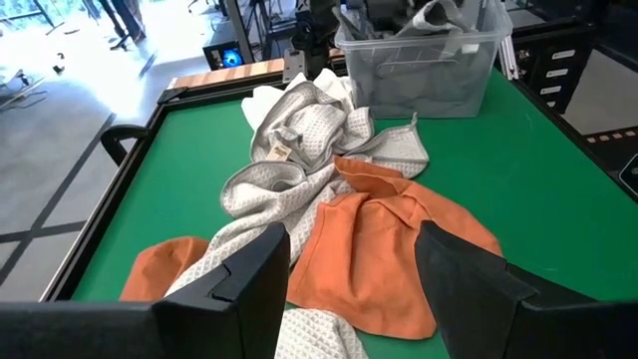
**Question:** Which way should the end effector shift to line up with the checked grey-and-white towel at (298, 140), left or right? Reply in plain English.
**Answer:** Left.

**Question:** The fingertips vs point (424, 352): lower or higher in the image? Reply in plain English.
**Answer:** In the image, the fingertips appear higher than point (424, 352).

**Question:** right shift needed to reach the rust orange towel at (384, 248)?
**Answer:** yep

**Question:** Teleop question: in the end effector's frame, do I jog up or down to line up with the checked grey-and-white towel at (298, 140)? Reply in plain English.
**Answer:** It's down.

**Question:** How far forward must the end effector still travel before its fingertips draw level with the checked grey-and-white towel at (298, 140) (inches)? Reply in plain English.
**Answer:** Estimated 14.6 in.

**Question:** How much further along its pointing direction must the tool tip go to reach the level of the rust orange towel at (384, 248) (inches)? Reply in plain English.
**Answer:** Approx. 8.0 in.

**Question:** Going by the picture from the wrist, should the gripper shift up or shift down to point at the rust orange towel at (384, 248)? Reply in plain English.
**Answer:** Shift down.

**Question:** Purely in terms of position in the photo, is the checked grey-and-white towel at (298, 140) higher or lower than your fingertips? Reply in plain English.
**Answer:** The checked grey-and-white towel at (298, 140) is higher in the photo.

